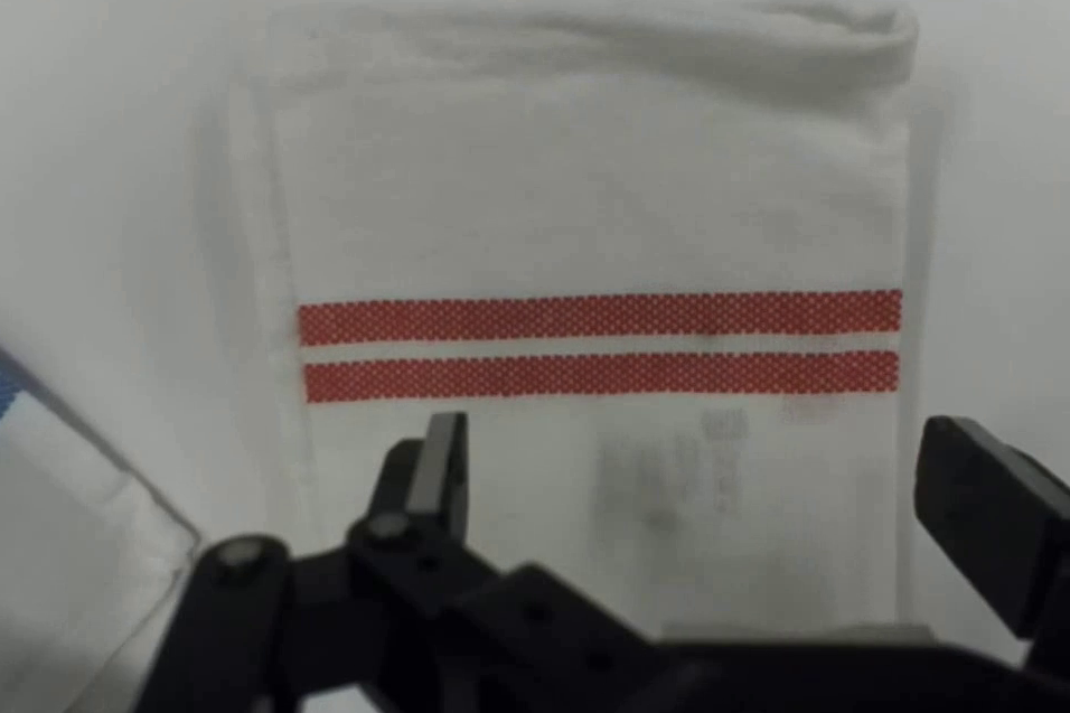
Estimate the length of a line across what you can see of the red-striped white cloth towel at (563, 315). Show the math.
Real span ≈ 16.4 cm
Opposite edges: (263, 318), (900, 313)
Apparent span = √((900 - 263)² + (318 - 313)²) = 637 px
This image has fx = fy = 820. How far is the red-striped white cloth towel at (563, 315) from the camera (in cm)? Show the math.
Depth = focal length × real span / apparent span = 820 × 16.4 / 637 = 21.1 cm
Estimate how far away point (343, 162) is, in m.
0.20
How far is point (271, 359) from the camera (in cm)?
22.1
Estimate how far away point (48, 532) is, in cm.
23.3
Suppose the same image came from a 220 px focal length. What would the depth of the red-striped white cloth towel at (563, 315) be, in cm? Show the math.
Depth = focal length × real span / apparent span = 220 × 16.4 / 637 = 5.7 cm
